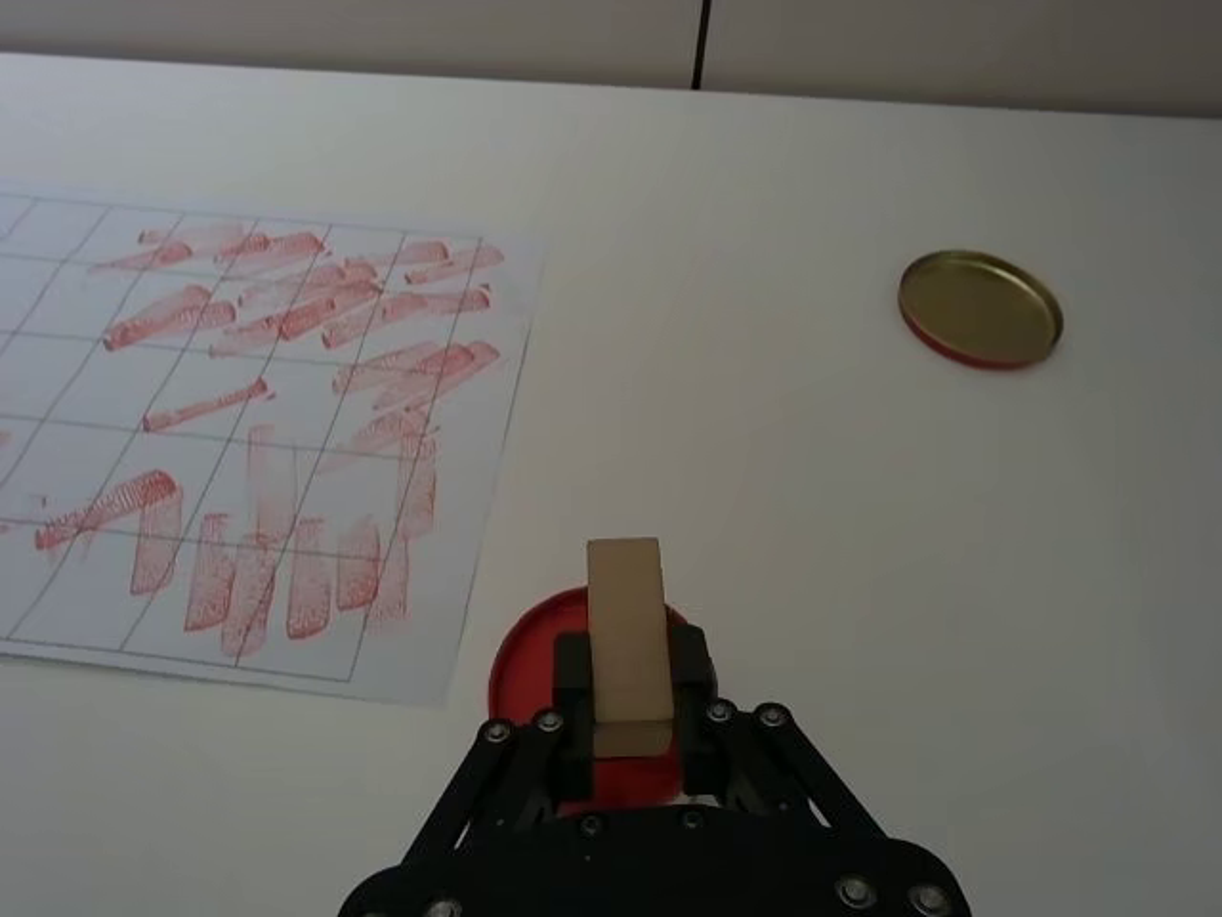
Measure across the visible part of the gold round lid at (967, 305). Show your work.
Real size ≈ 6.6 cm
Opposite edges: (900, 280), (1059, 340)
Size in pixels = √((1059 - 900)² + (340 - 280)²) = 170 px
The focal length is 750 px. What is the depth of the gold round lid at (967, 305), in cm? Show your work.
Distance from the camera = focal length × real size / size in pixels = 750 × 6.6 / 170 = 29.1 cm
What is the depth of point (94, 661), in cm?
21.3
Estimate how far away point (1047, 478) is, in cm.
26.8
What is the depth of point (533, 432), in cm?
26.7
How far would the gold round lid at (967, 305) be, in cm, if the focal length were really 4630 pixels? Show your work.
Distance from the camera = focal length × real size / size in pixels = 4630 × 6.6 / 170 = 179.8 cm
